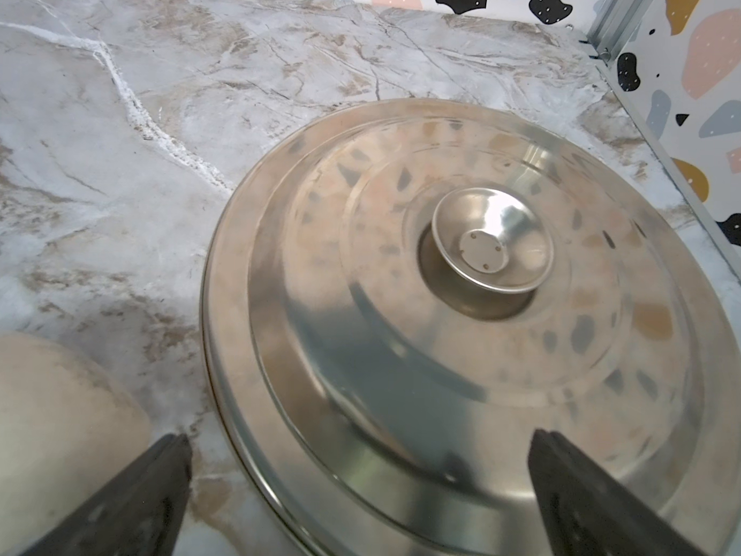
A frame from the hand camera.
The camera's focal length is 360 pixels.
Lining the jaws up with the lid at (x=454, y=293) requires a translation of 0.038 m to the right and 0.001 m up.
Looking down the gripper's axis, the fingertips are behind the lid by 0.069 m.
